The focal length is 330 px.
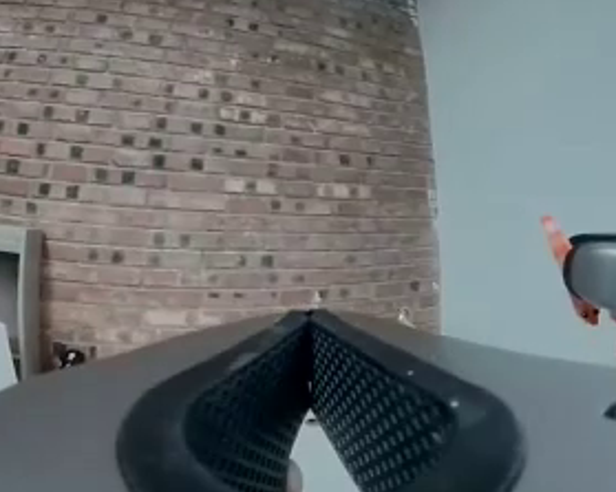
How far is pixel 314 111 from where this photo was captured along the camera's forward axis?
3.594ft

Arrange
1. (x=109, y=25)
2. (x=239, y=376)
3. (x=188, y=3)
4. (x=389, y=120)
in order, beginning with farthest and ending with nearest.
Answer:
(x=389, y=120) > (x=188, y=3) > (x=109, y=25) > (x=239, y=376)

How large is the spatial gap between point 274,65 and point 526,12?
0.907 m

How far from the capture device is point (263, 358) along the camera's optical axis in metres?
0.091

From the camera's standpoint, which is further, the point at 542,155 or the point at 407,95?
the point at 407,95

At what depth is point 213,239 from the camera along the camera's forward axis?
999 mm

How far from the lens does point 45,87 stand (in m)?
0.774

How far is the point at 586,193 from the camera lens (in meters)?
0.779

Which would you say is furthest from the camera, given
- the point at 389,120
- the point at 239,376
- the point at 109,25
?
the point at 389,120

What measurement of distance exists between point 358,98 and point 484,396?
1254mm

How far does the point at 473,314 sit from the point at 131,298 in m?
1.140

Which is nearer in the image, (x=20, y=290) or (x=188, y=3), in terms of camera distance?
(x=20, y=290)

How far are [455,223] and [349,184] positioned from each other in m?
0.453

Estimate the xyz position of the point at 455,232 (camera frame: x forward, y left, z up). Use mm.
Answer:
(1238, -567, 33)

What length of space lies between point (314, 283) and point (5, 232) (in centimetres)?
90.0

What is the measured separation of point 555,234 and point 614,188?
92.0cm

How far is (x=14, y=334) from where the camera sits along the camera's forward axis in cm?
75.5

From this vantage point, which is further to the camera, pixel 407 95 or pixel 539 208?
pixel 407 95

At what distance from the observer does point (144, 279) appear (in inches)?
36.77

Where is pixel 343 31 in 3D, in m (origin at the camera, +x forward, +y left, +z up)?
(1.122, -0.145, 0.834)

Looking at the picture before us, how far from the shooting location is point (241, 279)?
1037mm

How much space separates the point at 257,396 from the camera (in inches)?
3.37

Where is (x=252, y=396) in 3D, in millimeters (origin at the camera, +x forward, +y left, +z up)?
(84, 13, -38)
